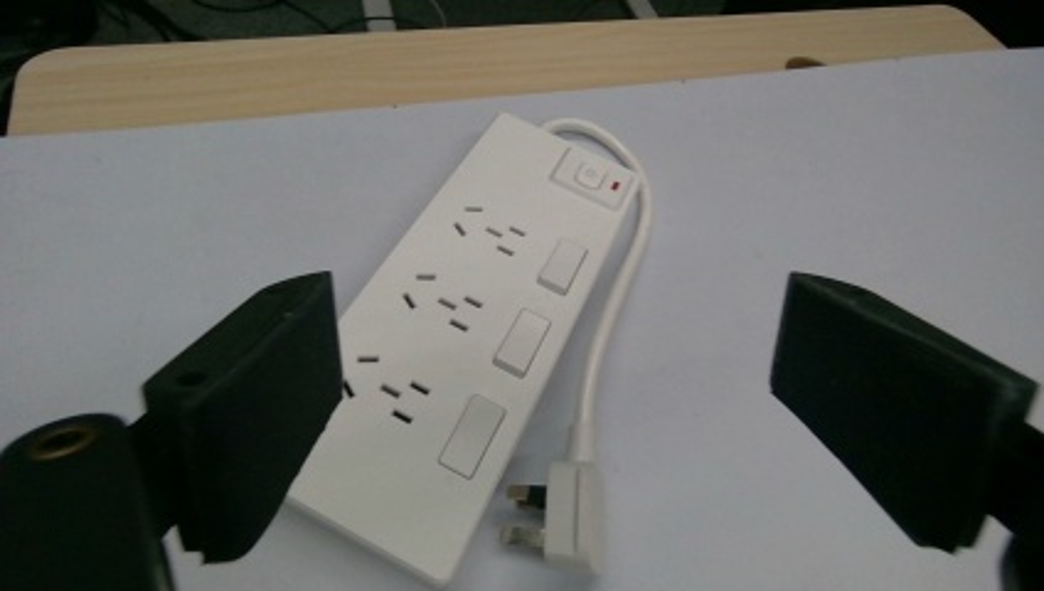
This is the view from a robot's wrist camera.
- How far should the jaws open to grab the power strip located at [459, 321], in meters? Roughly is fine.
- ~0.08 m
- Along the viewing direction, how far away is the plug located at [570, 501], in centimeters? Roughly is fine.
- ~19 cm
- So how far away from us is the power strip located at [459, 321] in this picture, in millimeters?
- ~223 mm
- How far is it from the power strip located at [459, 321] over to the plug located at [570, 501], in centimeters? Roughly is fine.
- ~8 cm
